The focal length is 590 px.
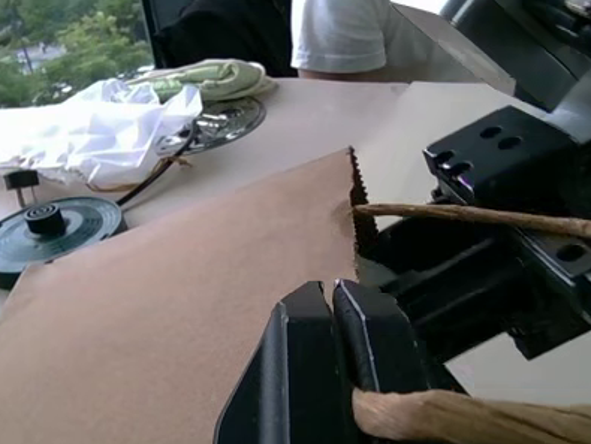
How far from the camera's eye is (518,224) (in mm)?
138

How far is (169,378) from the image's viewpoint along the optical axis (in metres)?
0.141

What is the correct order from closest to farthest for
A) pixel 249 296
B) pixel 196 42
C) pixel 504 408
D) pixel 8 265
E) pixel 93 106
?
pixel 504 408, pixel 249 296, pixel 8 265, pixel 93 106, pixel 196 42

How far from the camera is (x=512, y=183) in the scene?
0.141 metres

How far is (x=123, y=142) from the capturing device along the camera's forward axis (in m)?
0.545

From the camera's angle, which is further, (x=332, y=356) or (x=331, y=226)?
(x=331, y=226)

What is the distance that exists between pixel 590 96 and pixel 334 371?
10.9 centimetres

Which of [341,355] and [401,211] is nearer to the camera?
[341,355]

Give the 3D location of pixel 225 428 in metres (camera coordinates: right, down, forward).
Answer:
(-0.008, 0.023, 0.063)

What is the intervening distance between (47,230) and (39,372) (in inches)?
11.39

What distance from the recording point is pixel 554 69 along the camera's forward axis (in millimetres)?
138

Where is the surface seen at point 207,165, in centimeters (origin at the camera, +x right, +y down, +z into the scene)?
(-8.4, -5.3, 56.9)

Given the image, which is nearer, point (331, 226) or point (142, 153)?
point (331, 226)

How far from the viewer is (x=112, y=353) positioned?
16.0 cm

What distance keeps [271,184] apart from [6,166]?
43.5 cm

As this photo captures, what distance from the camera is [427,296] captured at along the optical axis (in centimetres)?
14.4

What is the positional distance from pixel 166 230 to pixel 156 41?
821 mm

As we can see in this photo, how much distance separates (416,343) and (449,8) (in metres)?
0.086

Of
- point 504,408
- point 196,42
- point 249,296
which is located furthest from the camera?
point 196,42

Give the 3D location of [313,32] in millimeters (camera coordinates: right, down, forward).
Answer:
(25, -272, 879)

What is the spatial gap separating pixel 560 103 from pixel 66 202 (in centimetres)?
43.2

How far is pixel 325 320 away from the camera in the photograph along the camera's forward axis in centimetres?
7.4

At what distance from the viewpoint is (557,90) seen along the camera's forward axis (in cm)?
14.3
